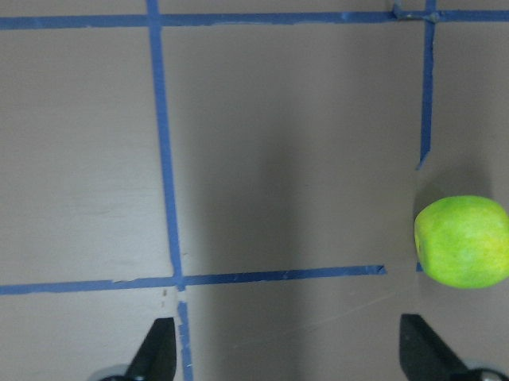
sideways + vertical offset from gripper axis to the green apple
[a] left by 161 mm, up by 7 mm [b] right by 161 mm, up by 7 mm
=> [b] right by 161 mm, up by 7 mm
